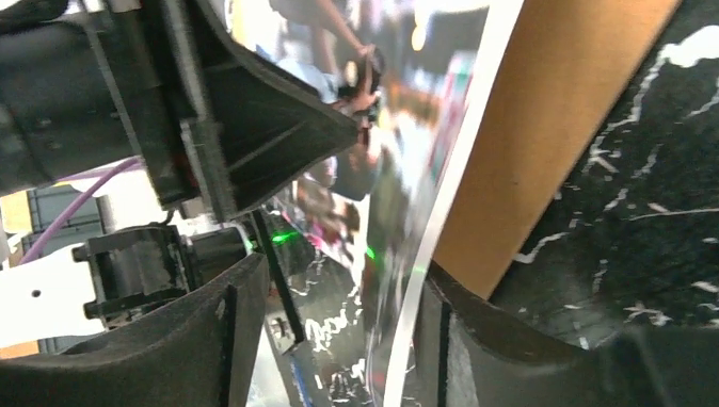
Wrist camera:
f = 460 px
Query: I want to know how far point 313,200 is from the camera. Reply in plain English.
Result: Looking through the camera, point 313,200 is about 30.8 centimetres away.
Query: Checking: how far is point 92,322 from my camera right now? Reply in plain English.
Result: Seen from the camera, point 92,322 lies at a depth of 35.5 centimetres.
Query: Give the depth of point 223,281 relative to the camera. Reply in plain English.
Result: The depth of point 223,281 is 11.4 centimetres.
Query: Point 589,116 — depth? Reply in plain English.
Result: Point 589,116 is at a depth of 12.6 centimetres.
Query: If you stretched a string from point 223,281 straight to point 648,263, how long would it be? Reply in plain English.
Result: The straight-line distance between point 223,281 and point 648,263 is 11.1 centimetres.
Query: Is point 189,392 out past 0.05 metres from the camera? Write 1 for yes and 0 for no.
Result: 1
